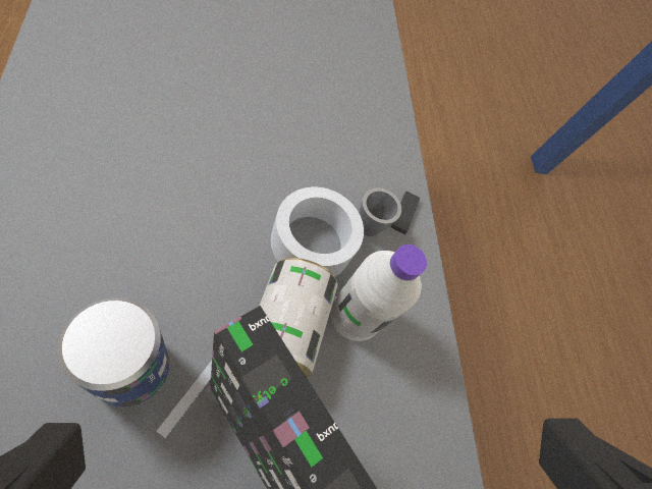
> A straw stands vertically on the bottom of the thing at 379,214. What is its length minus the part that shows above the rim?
About 2in
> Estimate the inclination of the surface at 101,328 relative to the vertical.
About 90°
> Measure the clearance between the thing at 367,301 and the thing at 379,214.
About 3in
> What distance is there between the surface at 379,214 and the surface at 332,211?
About 3in
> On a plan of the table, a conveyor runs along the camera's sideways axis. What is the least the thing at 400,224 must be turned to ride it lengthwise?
About 67°
